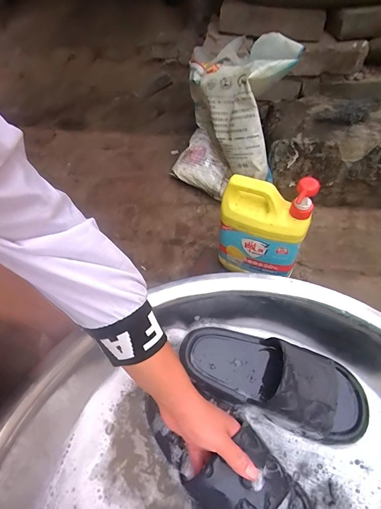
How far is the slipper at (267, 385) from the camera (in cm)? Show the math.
Opposite edges: (183, 339), (369, 420)
Physical size across the view ≈ 28.1 cm
Size in pixels = √((369 − 183)² + (420 − 339)²) = 203 px
Focal length ≈ 310 px
Depth = focal length × physical size / size in pixels = 310 × 28.1 / 203 = 42.9 cm
